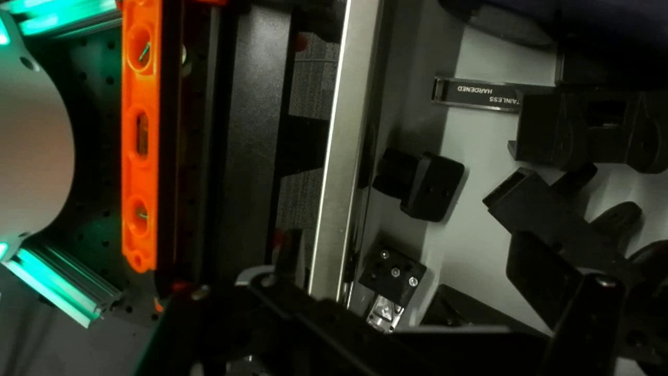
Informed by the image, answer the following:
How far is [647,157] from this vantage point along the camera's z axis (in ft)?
0.602

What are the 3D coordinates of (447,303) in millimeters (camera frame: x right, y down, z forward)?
(69, 70, 237)

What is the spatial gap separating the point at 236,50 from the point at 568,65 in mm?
205

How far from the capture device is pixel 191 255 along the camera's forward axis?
0.945 feet

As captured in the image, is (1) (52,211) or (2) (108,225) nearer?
(1) (52,211)

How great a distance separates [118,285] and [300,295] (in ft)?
0.896

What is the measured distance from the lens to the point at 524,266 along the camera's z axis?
5.82 inches

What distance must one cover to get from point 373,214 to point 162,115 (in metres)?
0.152

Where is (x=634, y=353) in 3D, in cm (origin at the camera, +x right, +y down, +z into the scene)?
(8.8, 4.8, 11.4)

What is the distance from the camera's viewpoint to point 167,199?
262mm

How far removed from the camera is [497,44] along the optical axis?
22.4 cm

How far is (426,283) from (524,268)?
11.4cm

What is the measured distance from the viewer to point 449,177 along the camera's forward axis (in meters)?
0.232

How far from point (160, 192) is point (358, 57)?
17.0 cm

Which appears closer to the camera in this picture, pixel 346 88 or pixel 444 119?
pixel 346 88

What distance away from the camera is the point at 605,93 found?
18.5 cm

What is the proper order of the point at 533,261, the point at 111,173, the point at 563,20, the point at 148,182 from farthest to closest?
the point at 111,173, the point at 148,182, the point at 563,20, the point at 533,261

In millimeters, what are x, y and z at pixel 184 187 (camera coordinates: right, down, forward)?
(-108, -2, 273)

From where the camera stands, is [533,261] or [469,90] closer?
[533,261]

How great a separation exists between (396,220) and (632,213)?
5.12 inches

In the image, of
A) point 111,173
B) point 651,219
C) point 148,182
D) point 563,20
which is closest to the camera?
point 563,20

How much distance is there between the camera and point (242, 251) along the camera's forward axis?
0.290 meters

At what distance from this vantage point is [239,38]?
0.860 feet
